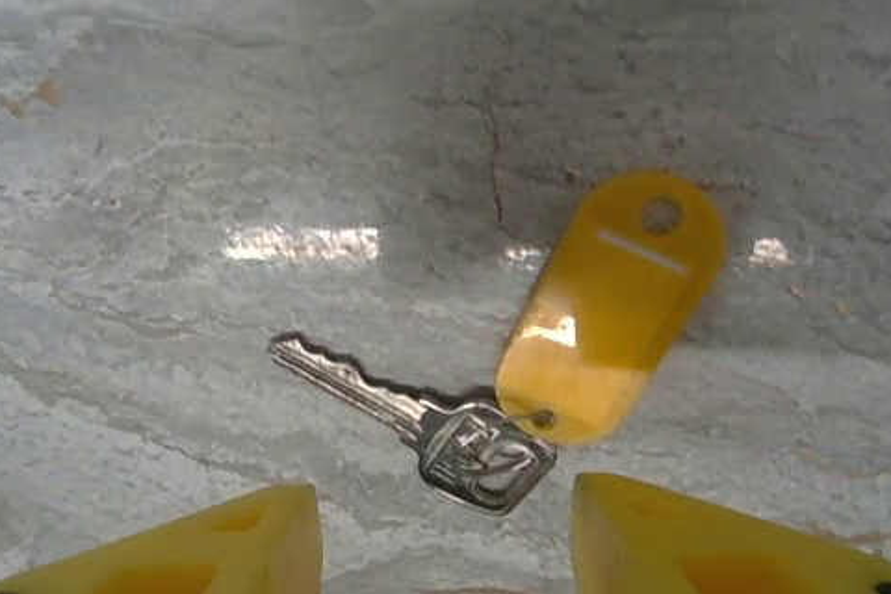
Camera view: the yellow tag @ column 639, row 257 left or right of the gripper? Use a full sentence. In the photo, the yellow tag @ column 639, row 257 is found to the right of the gripper.
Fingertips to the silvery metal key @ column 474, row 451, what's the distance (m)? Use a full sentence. The distance from the fingertips to the silvery metal key @ column 474, row 451 is 0.036 m.
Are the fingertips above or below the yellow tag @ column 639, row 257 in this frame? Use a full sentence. In the frame, the fingertips are below the yellow tag @ column 639, row 257.
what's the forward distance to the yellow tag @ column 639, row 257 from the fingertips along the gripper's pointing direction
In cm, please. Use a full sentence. Measured along the approach axis, the fingertips are short of the yellow tag @ column 639, row 257 by 2.5 cm.
